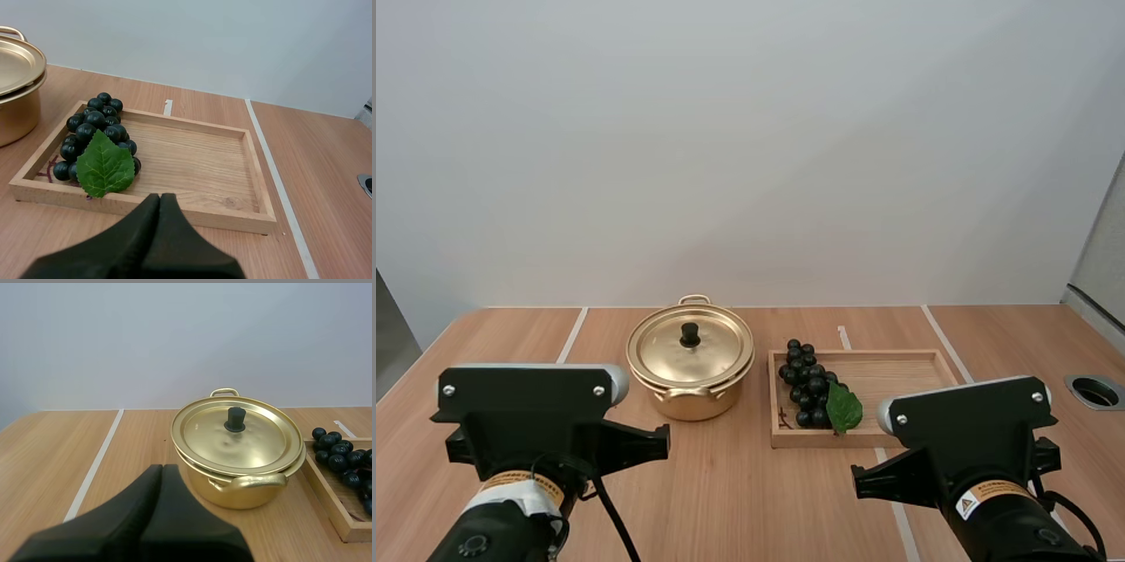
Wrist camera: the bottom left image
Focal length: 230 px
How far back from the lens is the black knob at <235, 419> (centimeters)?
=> 28.4 cm
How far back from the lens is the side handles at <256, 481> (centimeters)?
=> 20.1 cm
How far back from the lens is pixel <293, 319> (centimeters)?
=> 41.2 cm
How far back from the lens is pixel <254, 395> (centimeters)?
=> 49.6 cm
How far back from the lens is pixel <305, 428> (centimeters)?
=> 43.8 cm
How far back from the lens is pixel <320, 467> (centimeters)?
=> 33.1 cm
